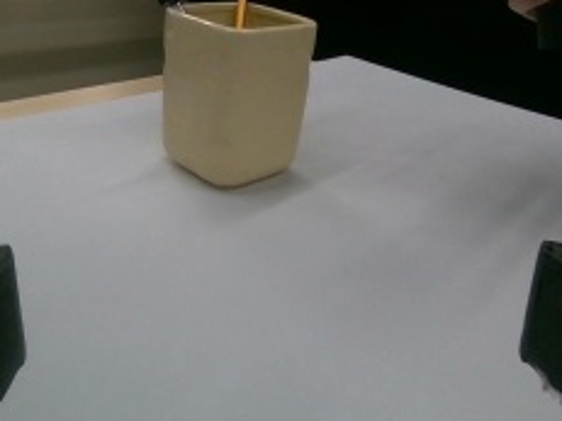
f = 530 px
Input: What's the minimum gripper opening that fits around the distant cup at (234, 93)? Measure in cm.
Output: Approximately 9.9 cm.
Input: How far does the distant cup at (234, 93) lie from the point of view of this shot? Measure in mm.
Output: It's about 328 mm away.
